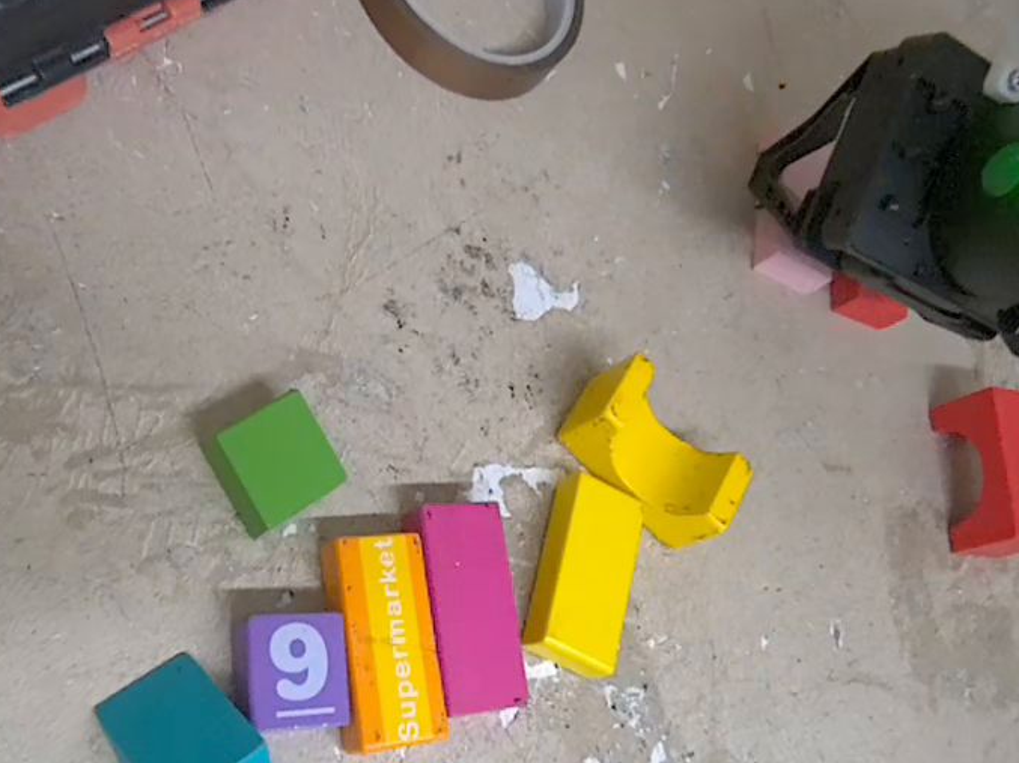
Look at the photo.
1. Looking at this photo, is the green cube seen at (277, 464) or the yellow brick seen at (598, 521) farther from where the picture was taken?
Farther: the yellow brick
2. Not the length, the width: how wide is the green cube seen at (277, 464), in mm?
It measures about 33 millimetres.
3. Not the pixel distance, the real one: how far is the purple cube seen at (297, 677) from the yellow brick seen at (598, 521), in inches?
Straight line: 4.6 inches.
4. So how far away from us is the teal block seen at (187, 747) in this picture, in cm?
I'd estimate 25.9 centimetres.
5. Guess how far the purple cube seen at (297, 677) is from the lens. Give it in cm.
Estimated at 28.0 centimetres.
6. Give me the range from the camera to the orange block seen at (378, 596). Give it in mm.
The depth is 297 millimetres.
